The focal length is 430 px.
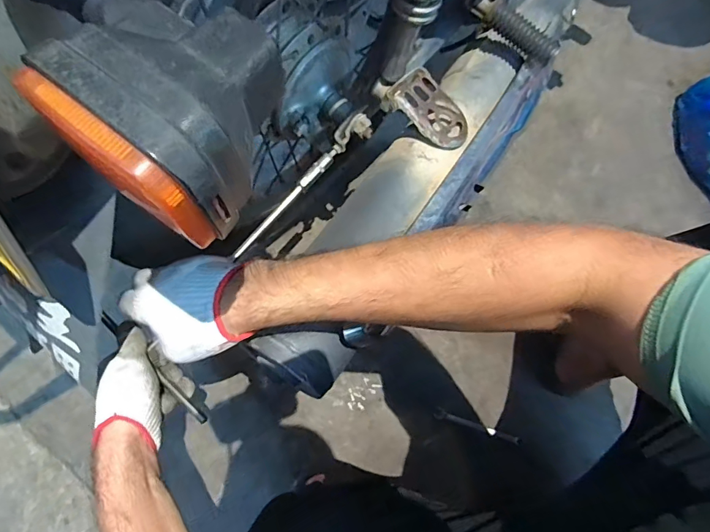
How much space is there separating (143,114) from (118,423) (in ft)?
1.124

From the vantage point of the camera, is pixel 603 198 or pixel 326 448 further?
pixel 603 198

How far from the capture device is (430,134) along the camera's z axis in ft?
1.477

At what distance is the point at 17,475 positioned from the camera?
2.283 ft

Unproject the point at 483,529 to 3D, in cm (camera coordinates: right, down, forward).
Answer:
(11.4, 23.5, 38.5)

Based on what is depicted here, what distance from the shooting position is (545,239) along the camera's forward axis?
25.1cm

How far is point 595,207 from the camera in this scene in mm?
859

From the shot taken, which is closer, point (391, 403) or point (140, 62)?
point (140, 62)

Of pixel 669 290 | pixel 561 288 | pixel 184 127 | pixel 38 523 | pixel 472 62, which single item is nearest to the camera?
pixel 184 127

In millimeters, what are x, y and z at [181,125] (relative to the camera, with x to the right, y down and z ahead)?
(-50, -40, 121)

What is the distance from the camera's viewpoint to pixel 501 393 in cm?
75.6

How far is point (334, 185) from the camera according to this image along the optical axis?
0.804 meters

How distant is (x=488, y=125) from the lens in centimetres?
48.2

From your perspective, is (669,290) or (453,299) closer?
(669,290)

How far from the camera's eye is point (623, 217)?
862 mm

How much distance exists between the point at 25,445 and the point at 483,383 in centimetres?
78.2

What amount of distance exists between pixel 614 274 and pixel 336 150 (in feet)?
1.112

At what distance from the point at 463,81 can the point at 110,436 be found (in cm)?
52.0

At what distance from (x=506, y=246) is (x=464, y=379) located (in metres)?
0.554

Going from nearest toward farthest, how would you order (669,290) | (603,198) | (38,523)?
1. (669,290)
2. (38,523)
3. (603,198)

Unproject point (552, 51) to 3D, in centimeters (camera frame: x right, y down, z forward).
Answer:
(22.1, -24.0, 48.6)

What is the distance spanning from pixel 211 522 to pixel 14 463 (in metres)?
0.356

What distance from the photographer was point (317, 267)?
302mm
